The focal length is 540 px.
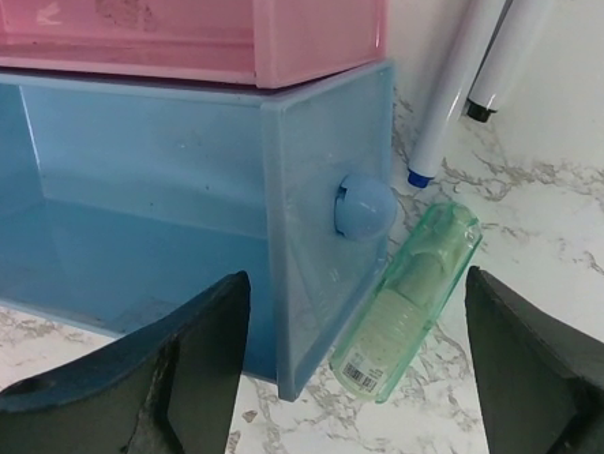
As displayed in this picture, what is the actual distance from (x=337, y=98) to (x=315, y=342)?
0.205ft

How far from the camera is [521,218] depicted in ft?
0.55

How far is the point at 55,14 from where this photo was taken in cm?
22.0

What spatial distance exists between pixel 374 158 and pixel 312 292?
0.05m

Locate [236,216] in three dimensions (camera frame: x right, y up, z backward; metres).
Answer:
(-0.025, 0.004, -0.212)

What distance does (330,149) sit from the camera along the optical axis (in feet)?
0.43

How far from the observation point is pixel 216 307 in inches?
4.71

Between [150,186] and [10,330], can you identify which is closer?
[150,186]

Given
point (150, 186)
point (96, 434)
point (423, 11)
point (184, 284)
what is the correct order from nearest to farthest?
point (96, 434) < point (423, 11) < point (184, 284) < point (150, 186)

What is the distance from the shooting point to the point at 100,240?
21.5 centimetres

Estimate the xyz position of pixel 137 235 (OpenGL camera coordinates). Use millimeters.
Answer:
(-64, -3, -218)

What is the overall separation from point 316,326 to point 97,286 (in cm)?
8.5

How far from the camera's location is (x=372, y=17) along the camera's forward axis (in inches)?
6.15

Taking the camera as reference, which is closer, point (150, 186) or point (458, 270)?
point (458, 270)

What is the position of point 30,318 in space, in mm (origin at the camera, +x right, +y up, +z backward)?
(-142, -48, -299)

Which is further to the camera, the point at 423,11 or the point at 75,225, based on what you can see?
the point at 75,225

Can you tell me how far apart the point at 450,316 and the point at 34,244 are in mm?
160

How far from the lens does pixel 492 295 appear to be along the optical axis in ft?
0.39

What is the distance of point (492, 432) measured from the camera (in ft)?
0.38

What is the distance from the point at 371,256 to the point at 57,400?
119mm

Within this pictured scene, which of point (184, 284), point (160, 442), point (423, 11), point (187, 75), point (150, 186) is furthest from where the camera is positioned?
point (150, 186)

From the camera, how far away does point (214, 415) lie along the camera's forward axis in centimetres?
11.8

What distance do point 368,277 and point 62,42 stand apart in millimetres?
151
